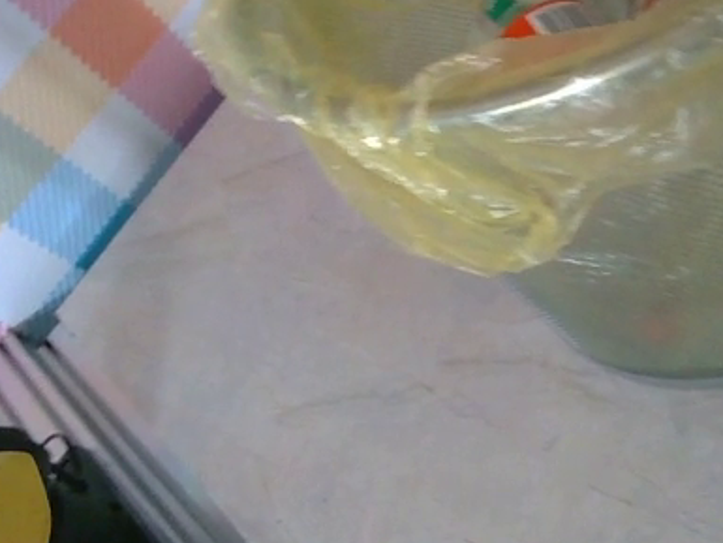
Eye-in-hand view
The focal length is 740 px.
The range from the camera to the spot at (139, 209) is 0.774 meters.
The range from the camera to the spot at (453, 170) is 0.212 meters.
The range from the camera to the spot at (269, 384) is 0.562 meters.
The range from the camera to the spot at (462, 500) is 0.438 meters.
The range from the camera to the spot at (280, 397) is 0.550 meters.
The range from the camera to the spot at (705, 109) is 0.181 meters.
